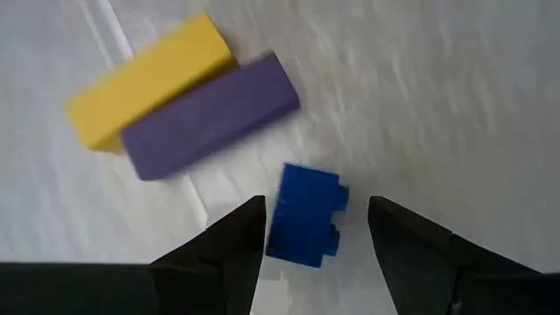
Do you know how wide the small blue brick at x=305, y=214 is (millimeters)? Write numbers in words.
Answer: Twenty-one millimetres
Who's closer to the camera, the long purple brick at x=210, y=114 or the small blue brick at x=305, y=214?
Answer: The small blue brick
How long would the small blue brick at x=305, y=214 be if I held it up to a ruler (millimeters)? Write numbers in words.
Answer: Thirty-two millimetres
camera to the long yellow brick at x=150, y=79 distance pls
Answer in millimeters. Write numbers in words.
Answer: One hundred twenty-two millimetres
